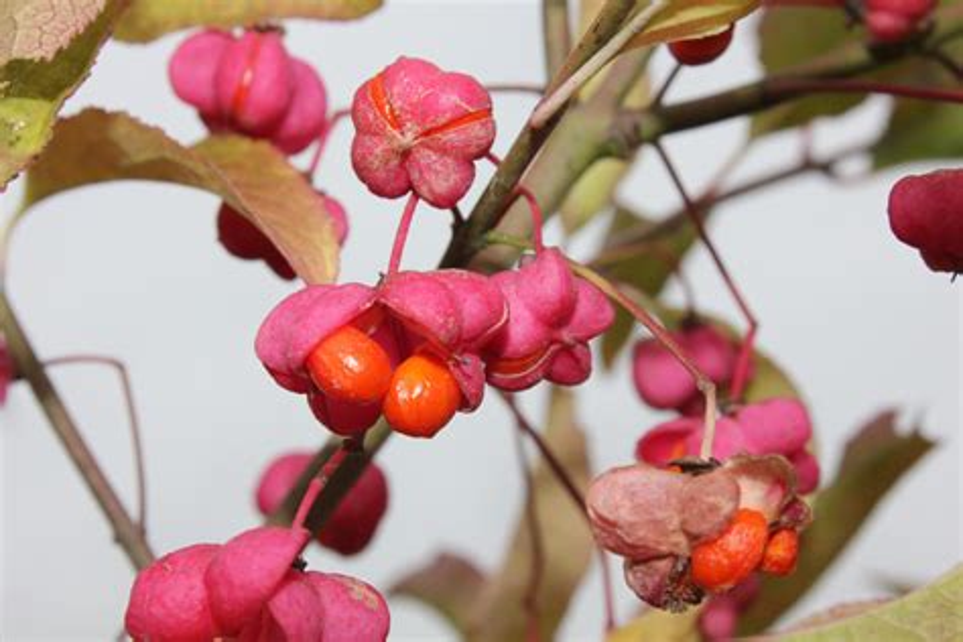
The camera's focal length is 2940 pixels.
Please tell me how long the reddish stem at (724,275) is. (Unit: centimetres)
2.7 centimeters

I need the width of the pink seed capsule at (421,133). (Unit: centimetres)
1.3 centimeters

How far does the pink seed capsule at (421,133) sit from the reddish stem at (724,275) in centimetres?
5.8 centimeters

So how far away from us is the pink seed capsule at (421,133) in this picture in centimetres?
24.8 centimeters

